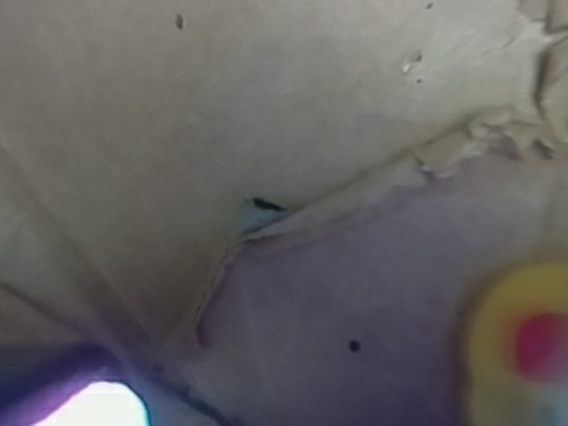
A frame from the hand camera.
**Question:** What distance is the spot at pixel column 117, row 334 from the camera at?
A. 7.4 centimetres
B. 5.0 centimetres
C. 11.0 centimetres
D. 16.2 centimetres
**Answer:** C

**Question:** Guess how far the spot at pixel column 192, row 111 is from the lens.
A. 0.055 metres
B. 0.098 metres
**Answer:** B

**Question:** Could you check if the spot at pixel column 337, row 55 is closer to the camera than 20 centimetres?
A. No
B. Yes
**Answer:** B

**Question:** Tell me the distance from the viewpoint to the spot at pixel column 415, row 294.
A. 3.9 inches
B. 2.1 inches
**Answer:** A

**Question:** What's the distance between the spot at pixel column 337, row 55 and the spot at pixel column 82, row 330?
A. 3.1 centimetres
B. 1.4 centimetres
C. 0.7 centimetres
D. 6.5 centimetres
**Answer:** D

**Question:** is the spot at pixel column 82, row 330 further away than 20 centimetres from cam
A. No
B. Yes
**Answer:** A

